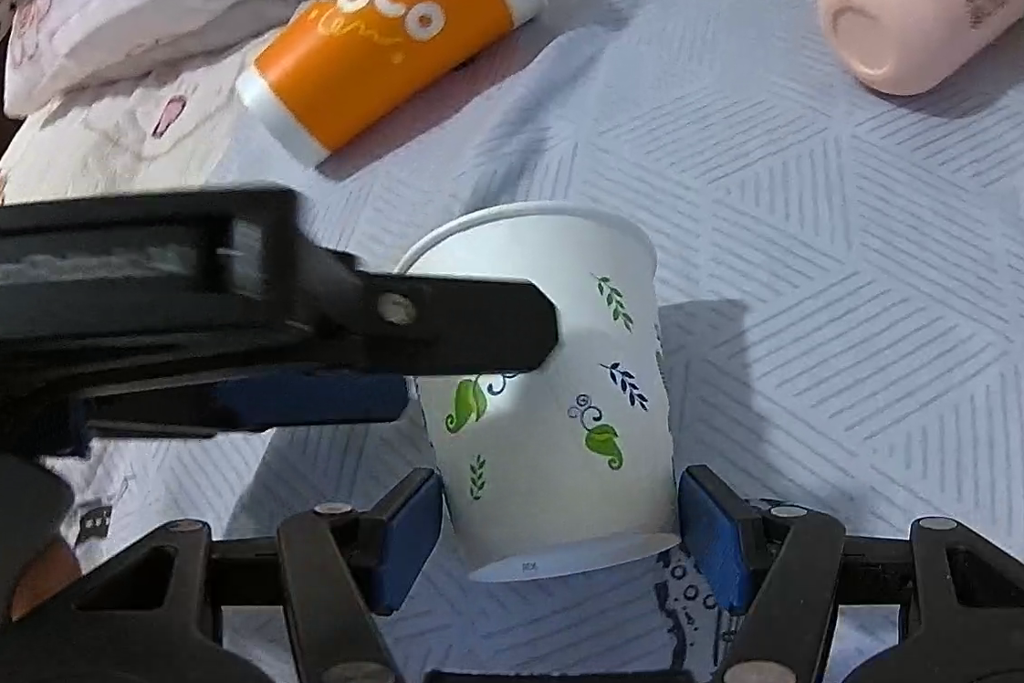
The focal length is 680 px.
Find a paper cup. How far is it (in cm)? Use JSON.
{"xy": [555, 463], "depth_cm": 12.6}
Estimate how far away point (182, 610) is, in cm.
6.4
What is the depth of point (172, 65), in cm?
46.5
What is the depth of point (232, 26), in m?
0.43
